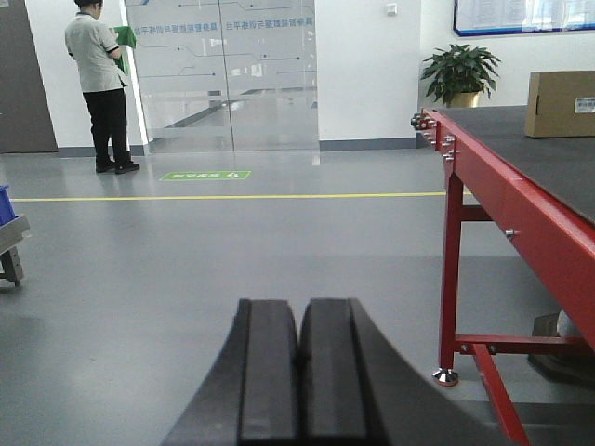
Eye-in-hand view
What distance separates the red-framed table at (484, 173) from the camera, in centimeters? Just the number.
96
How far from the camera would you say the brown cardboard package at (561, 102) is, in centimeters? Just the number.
111
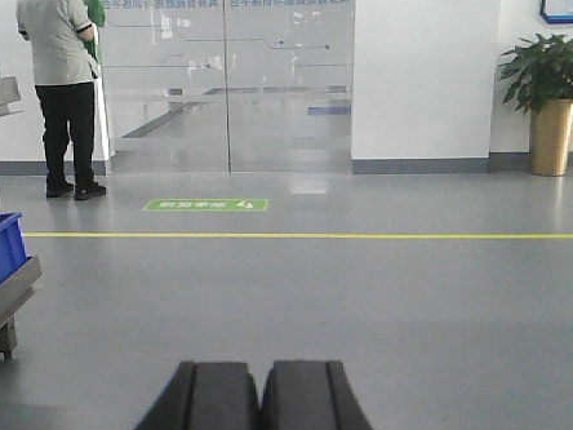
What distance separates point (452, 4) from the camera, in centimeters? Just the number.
422
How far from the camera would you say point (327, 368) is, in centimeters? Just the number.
12
